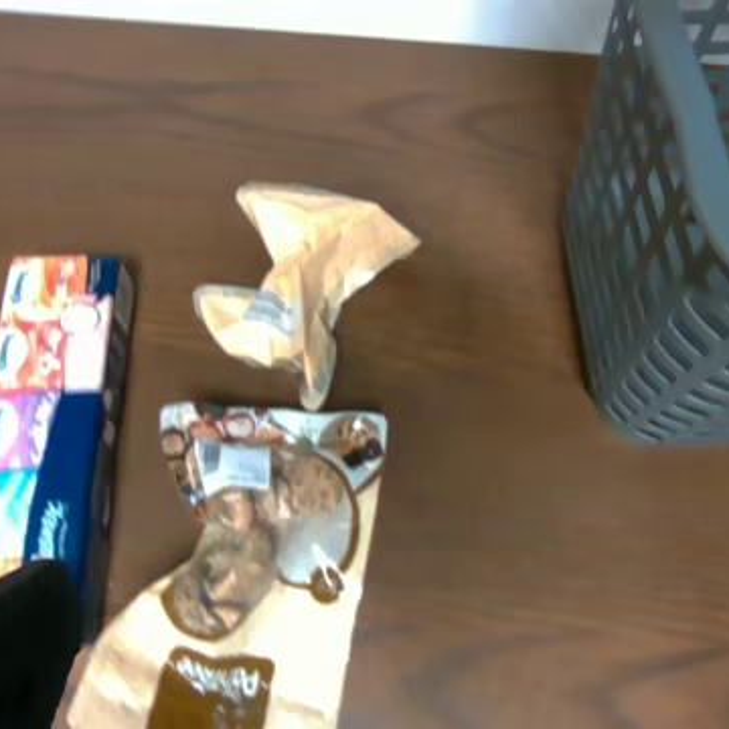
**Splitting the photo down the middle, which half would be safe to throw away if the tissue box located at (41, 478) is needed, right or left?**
right

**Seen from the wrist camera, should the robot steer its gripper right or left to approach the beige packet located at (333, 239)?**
left

